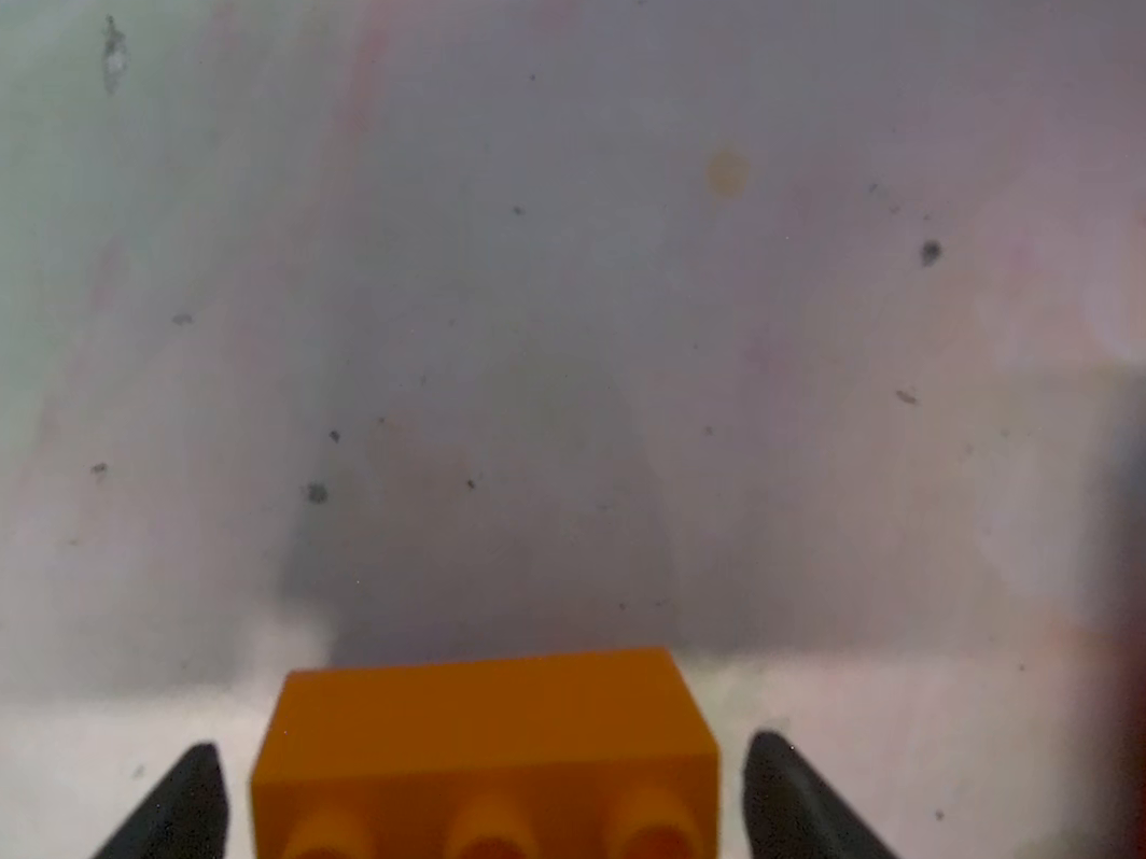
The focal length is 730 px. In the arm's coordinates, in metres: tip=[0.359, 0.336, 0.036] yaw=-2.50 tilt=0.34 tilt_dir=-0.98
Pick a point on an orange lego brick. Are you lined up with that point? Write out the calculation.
Orange lego brick: at (483, 807)
Going straight down, the gripper lands at: (472, 768)
Offset right in the picture: about 0.001 m
Offset up in the picture: about 0.011 m (measured parallel to the ground, though from here the point appears below the landing spot)
Picture right, in the arm's axes = (cos(yaw), sin(yaw)) = (cos(-2.50), sin(-2.50)) = (-0.801, -0.598)
Picture up, in the arm's axes = (-sin(yaw), cos(yaw)) = (0.598, -0.801)
Move = offset right * picture right + offset up * picture up = 0.001 * (-0.801, -0.598) + 0.011 * (0.598, -0.801) = (0.006, -0.009) m
New position = tip + move = (0.359, 0.336) + (0.006, -0.009) = (0.365, 0.327) m
Distance to move = sqrt(0.006^2 + (-0.009)^2) = 0.011 m
Lined up (within 0.02 m)? 0.011 < 0.02, so yes
